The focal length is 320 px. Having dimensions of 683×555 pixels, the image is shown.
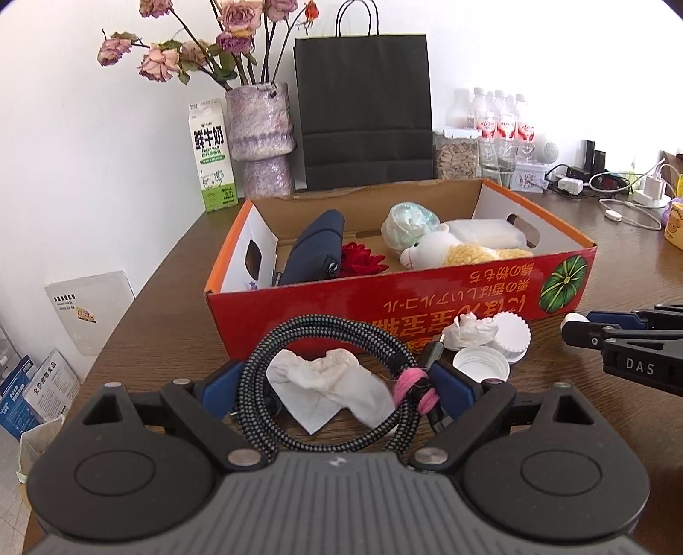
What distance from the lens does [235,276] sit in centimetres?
25.1

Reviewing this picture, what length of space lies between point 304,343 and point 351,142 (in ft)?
1.528

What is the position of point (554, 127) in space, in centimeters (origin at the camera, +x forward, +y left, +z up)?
(64.4, -58.8, 43.2)

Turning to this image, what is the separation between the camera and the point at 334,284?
200 mm

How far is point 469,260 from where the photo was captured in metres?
0.240

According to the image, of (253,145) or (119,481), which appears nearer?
(119,481)

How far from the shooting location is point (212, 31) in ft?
1.631

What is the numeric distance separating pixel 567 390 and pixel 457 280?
14.0 centimetres

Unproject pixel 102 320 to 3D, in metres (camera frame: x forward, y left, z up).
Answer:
(0.865, 0.807, -0.119)

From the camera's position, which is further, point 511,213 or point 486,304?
point 511,213

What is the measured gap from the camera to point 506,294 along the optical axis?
0.226 m

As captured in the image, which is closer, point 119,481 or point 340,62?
point 119,481

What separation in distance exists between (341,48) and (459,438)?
25.11 inches

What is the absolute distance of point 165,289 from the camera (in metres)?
0.359

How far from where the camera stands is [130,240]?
0.743 m

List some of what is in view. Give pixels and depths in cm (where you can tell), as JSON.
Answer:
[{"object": "wooden table", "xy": [171, 299], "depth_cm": 33.9}, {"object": "crumpled white tissue", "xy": [329, 389], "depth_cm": 19.5}, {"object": "red cardboard box", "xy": [384, 299], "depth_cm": 21.2}, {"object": "pink tie", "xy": [416, 391]}]

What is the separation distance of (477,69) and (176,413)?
2.718 ft

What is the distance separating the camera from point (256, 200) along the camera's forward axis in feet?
1.281
